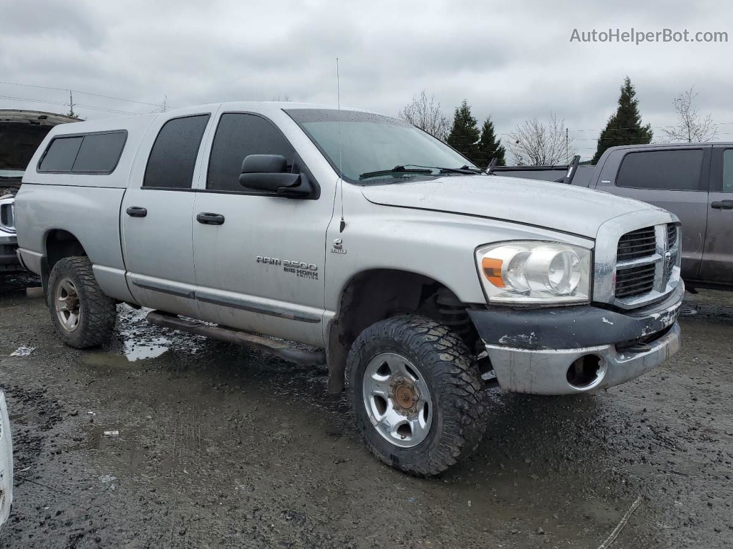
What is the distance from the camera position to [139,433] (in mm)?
3699

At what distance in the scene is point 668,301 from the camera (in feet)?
10.8

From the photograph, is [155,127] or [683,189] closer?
[155,127]

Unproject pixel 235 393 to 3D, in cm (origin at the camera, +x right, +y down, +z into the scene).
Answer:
(-91, 83, 439)

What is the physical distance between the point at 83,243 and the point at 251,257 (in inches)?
80.4

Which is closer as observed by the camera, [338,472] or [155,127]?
[338,472]

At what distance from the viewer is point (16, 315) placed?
266 inches

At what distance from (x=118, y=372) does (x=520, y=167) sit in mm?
6264

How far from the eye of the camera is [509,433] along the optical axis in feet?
12.1

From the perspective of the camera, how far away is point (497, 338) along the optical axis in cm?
275

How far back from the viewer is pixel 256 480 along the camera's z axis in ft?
10.3

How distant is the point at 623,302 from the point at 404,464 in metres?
1.31

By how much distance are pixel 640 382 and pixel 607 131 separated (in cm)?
3086

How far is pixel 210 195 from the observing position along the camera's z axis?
159 inches

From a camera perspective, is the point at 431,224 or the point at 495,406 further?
the point at 495,406

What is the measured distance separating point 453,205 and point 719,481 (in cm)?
192

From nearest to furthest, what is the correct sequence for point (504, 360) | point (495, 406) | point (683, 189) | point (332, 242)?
1. point (504, 360)
2. point (332, 242)
3. point (495, 406)
4. point (683, 189)

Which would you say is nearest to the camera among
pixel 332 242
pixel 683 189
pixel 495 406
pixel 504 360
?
pixel 504 360

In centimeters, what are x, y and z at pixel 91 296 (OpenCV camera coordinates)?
(-219, 18, 503)

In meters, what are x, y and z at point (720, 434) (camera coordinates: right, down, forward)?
(2.10, 0.95, 3.68)

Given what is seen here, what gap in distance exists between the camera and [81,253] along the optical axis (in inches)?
213

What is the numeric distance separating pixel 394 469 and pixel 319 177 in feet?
5.28

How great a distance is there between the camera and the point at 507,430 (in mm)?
3736
